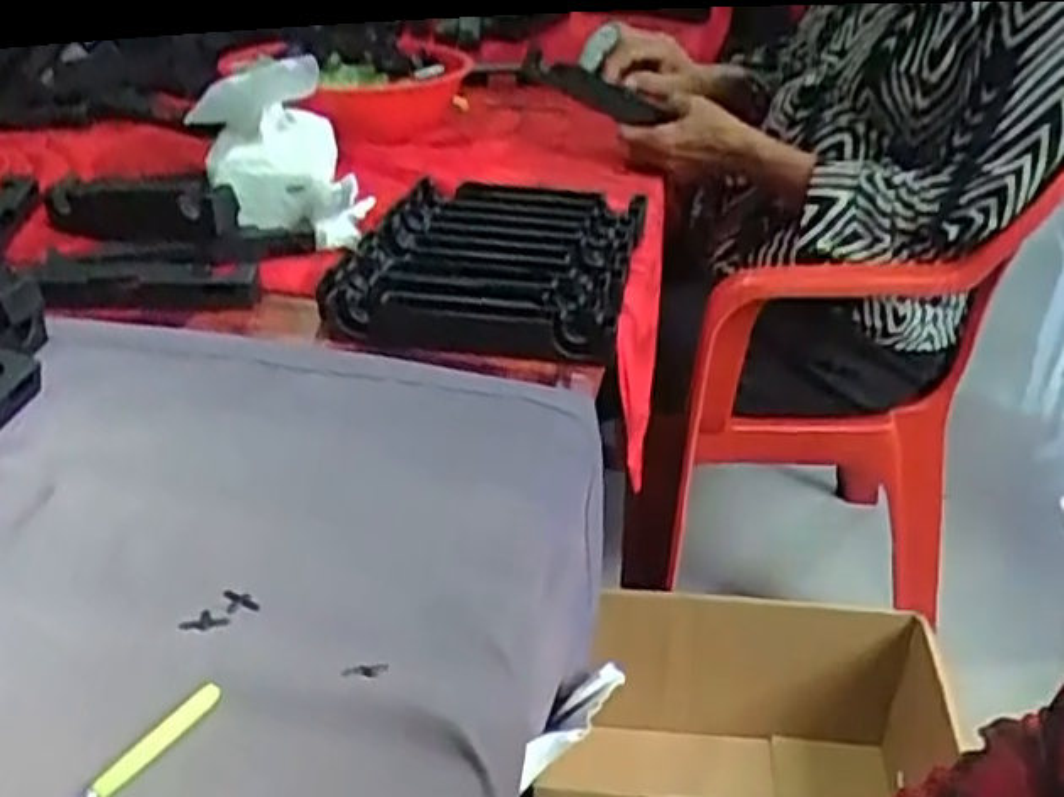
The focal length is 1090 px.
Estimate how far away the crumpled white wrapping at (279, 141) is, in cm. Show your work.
Edges: (257, 62), (336, 250)
Physical size ~ 16.2 cm
Size in the image = sqrt((336 - 257)**2 + (250 - 62)**2) = 204 px
Depth = focal length * physical size / size in the image = 1090 * 16.2 / 204 = 86.6 cm
